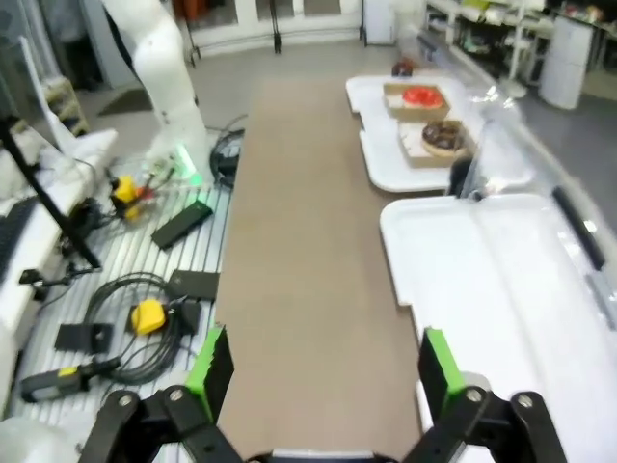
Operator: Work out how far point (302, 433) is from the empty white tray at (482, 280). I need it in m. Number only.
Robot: 0.308
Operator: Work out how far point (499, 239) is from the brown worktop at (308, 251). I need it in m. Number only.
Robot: 0.294
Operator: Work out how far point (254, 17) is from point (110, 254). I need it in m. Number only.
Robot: 3.965
